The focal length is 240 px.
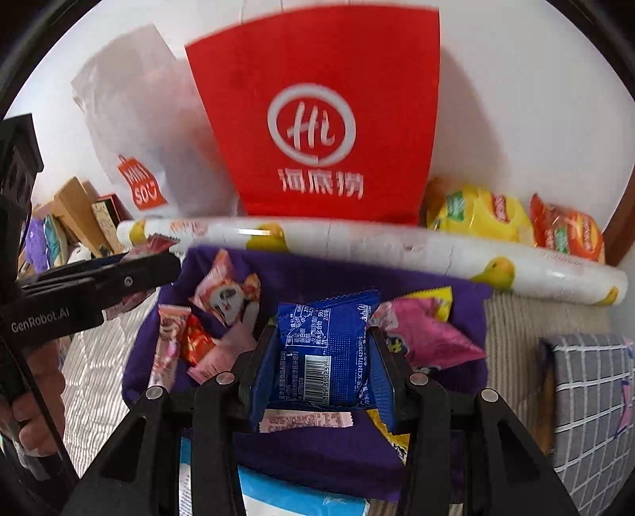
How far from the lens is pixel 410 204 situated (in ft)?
0.788

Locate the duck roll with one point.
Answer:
(397, 245)

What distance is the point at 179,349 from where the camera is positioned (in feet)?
0.675

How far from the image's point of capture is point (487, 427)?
0.155ft

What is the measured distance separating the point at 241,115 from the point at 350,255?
0.180 metres

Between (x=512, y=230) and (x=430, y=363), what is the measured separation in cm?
22.2

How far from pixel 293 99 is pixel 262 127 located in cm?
4.5

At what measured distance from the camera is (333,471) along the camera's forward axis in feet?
0.493

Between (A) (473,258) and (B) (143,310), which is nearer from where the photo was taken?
(A) (473,258)

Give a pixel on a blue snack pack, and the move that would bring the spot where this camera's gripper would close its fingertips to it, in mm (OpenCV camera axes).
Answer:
(326,349), offset (0, -1, -25)

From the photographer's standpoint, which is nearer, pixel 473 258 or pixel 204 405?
pixel 204 405

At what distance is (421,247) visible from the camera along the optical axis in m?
0.220

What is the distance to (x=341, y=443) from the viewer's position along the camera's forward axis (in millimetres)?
168

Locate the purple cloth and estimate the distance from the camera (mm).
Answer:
(318, 453), 165 mm

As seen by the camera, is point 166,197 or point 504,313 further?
point 166,197

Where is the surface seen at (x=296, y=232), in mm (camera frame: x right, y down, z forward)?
(-26, -38, 245)

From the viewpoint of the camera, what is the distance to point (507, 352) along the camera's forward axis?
0.655ft

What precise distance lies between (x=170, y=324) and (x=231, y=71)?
257 millimetres

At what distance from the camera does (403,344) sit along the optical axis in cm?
16.7

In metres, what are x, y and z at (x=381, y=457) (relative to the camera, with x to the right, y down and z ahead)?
(0.050, 0.157, 0.156)
